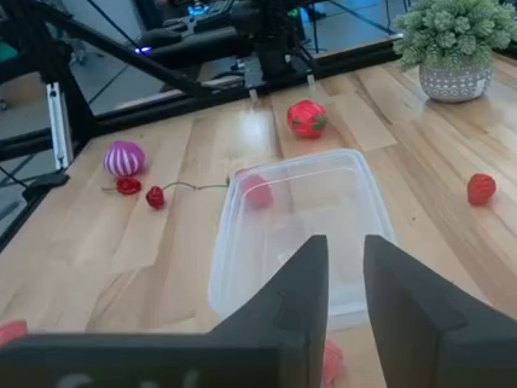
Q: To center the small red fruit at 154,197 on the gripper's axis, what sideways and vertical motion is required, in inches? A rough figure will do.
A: Move 8 in left and 5 in down.
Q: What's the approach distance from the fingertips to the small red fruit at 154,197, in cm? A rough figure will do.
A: Roughly 31 cm ahead of the tips.
